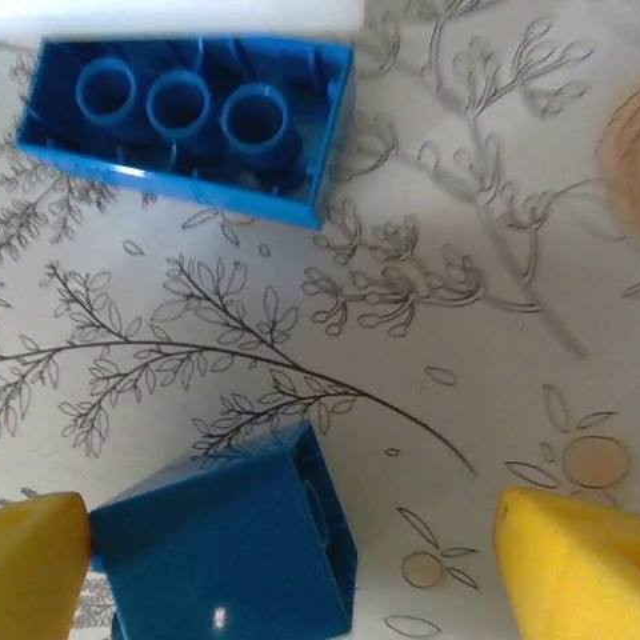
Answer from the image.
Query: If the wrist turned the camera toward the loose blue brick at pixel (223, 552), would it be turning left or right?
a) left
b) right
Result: a
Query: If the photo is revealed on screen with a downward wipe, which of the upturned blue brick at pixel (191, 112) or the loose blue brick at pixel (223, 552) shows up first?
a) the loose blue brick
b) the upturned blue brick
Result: b
